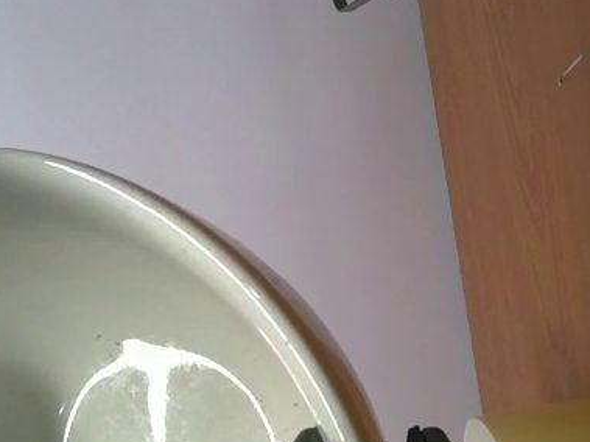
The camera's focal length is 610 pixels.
Straight-line distance, the spot at x=380, y=59 to the spot at x=567, y=285?
Options: 5.6 inches | 3.6 inches | 8.6 inches | 13.3 inches
13.3 inches
Does the spot at x=176, y=319 fall at a range of less than 2 inches from the camera?
Options: No | Yes
No
Depth reading at the spot at x=224, y=377?
Options: 4.8 inches | 9.2 inches
4.8 inches
Give the 3D distance separating the spot at x=176, y=97 and the spot at x=333, y=154.
Options: 1.8 inches | 2.8 inches | 4.3 inches | 6.7 inches
6.7 inches
Estimate the distance from the camera to the spot at x=567, y=285.
Options: 16.4 inches | 8.8 inches
16.4 inches
distance camera the spot at x=176, y=97
Options: 15.1 inches | 25.2 inches | 42.0 inches
25.2 inches
Estimate the distance from the camera to the spot at x=305, y=238.
Options: 17.7 inches | 25.3 inches
25.3 inches
